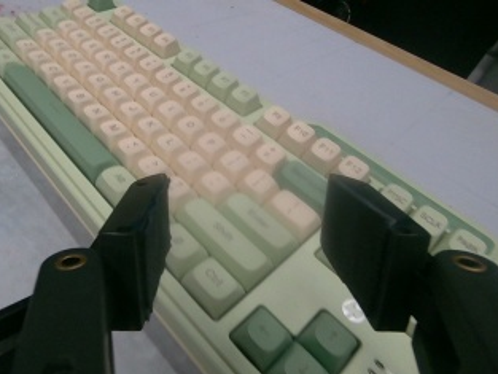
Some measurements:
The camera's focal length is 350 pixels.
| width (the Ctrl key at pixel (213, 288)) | 2.1 cm. |
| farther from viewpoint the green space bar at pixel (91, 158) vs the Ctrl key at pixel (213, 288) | The green space bar. |
